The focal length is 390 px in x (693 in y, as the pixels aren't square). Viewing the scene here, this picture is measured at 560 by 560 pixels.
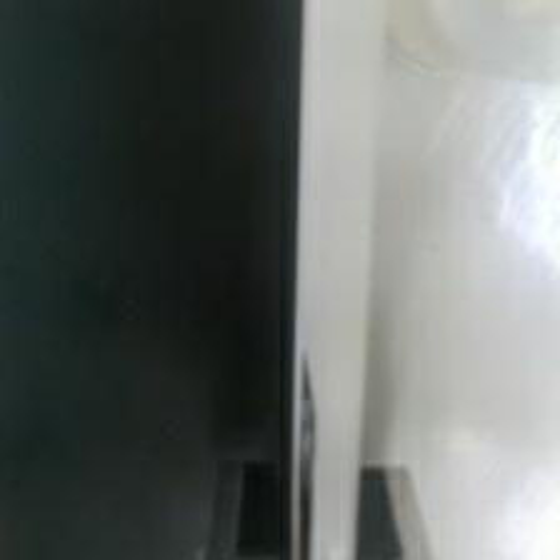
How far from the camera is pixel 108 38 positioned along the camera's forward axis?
0.081 meters

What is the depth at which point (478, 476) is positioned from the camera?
119 millimetres

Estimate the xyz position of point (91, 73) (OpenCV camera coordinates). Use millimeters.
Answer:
(-40, -24, 83)

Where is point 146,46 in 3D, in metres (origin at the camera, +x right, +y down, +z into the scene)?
(-0.029, -0.027, 0.083)

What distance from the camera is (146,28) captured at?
0.268 ft

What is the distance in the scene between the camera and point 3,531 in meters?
0.100

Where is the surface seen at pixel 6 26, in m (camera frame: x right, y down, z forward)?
(-0.055, -0.028, 0.078)

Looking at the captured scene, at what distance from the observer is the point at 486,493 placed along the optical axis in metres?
0.120

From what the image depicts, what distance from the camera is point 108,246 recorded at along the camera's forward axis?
92 millimetres

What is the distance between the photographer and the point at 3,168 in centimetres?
8.7

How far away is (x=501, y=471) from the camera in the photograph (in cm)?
11.9

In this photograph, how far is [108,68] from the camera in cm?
8.4
